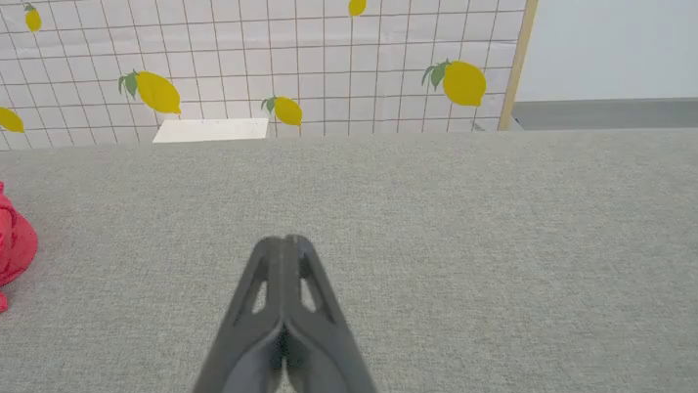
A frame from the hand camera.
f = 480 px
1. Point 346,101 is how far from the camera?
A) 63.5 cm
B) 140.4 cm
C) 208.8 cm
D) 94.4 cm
D)
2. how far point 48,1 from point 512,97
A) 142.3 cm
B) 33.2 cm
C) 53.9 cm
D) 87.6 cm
D)
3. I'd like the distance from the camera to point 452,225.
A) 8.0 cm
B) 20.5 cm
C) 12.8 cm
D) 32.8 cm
D)
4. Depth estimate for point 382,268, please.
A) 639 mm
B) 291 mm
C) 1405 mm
B)
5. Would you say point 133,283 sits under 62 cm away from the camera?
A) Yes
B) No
A)
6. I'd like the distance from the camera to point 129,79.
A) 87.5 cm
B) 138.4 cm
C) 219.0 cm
A)
